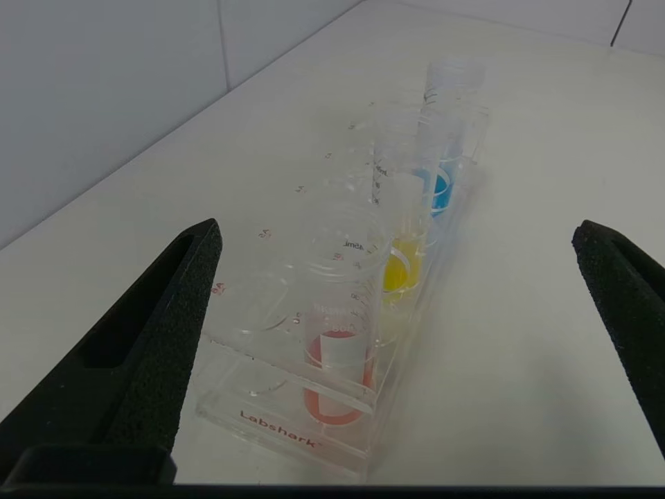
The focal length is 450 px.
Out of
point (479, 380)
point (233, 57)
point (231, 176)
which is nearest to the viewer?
point (479, 380)

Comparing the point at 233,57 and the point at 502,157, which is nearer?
the point at 502,157

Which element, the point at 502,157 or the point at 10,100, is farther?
the point at 502,157

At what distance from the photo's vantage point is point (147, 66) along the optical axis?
36.1 centimetres

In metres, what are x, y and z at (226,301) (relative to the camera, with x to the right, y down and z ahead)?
(-0.063, 0.031, 0.272)

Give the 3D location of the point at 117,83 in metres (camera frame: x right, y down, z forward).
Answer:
(-0.159, -0.123, 0.340)

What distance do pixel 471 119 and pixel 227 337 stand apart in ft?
1.069

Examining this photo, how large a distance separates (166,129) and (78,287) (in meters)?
0.181

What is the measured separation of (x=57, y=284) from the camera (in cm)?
27.8

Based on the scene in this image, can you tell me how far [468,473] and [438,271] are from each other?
0.129m

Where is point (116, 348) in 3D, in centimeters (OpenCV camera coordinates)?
(-3.9, 1.8, 8.3)

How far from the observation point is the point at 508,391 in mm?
236

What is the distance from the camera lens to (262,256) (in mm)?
300

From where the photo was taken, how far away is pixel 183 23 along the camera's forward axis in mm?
381

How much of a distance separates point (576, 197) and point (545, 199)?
29 mm

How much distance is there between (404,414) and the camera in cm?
22.6

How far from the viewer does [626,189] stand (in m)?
0.374

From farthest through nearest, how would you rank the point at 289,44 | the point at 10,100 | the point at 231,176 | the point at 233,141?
the point at 289,44 → the point at 233,141 → the point at 231,176 → the point at 10,100

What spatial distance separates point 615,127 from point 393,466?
1.421 feet

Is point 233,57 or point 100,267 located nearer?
point 100,267

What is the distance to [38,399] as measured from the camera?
70mm

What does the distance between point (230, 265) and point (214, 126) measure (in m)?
0.177

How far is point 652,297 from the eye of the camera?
0.086m
